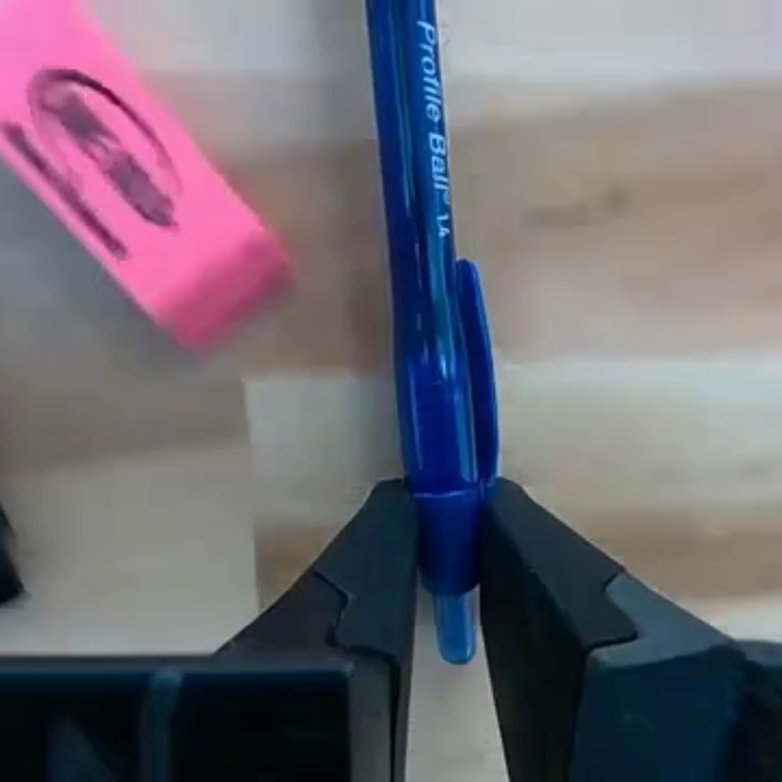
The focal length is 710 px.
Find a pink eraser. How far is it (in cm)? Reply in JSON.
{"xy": [92, 142], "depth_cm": 9.6}
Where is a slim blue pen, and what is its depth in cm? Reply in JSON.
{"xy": [446, 389], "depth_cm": 9.7}
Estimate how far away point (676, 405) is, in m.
0.117
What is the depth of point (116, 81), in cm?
9.5
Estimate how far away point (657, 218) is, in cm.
11.3
